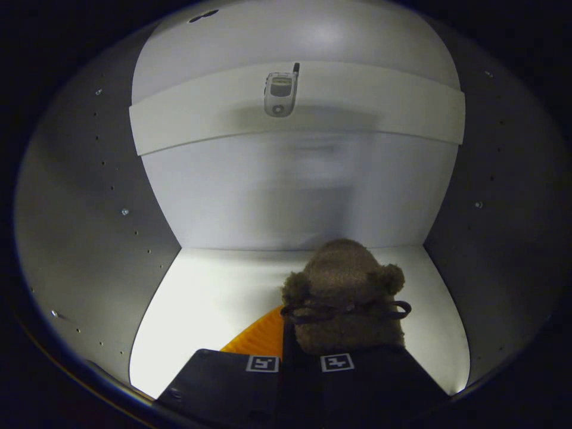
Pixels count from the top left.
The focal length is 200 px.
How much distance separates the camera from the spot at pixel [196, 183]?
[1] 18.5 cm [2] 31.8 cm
[1]

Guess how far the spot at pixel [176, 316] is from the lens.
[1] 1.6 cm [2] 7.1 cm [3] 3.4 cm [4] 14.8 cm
[4]

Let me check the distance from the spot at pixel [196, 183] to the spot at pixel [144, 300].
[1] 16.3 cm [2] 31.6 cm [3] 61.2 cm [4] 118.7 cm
[1]

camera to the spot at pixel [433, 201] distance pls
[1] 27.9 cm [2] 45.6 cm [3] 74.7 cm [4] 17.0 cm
[4]

